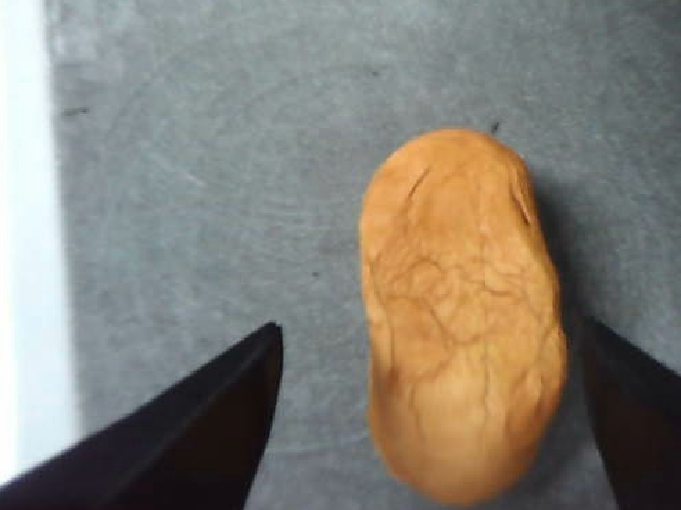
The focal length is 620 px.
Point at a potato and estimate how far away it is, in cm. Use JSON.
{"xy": [457, 270], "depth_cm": 14.5}
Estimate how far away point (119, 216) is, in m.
0.204
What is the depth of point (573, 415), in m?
0.175
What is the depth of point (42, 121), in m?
0.218
